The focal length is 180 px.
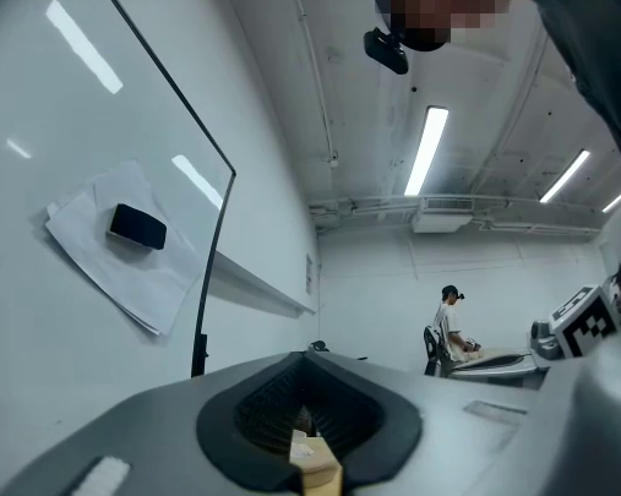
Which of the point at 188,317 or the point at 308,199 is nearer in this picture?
the point at 188,317

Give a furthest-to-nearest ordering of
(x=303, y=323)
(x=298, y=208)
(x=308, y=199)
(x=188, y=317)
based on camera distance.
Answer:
1. (x=308, y=199)
2. (x=303, y=323)
3. (x=298, y=208)
4. (x=188, y=317)

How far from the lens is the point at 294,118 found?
1.803 metres

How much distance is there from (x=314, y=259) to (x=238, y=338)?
6.872ft

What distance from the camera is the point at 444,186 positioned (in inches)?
106.33

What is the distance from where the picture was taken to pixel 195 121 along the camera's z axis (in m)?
0.447

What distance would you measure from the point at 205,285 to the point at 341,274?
288.7 centimetres

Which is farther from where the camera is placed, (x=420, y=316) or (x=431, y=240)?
(x=431, y=240)

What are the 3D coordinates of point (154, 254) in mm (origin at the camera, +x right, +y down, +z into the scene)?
(-327, 6, 321)

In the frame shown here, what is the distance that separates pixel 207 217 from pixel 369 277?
2985 mm

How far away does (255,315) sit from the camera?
1334 millimetres

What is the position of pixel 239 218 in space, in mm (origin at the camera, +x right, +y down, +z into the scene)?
(-385, -164, 969)

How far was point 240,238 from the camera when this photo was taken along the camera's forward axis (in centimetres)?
95.6

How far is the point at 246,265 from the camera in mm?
987

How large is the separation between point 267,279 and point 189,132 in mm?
981

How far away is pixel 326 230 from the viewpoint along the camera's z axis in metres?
3.655

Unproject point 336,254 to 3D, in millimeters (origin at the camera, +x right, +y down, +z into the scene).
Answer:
(477, 110, 3403)

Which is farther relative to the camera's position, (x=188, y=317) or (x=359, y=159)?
(x=359, y=159)

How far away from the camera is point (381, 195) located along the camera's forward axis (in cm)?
285.2

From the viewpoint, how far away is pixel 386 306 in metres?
2.834

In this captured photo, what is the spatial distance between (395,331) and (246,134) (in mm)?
3147

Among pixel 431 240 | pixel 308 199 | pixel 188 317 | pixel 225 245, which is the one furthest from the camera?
pixel 431 240

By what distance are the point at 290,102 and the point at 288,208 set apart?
44.08 inches
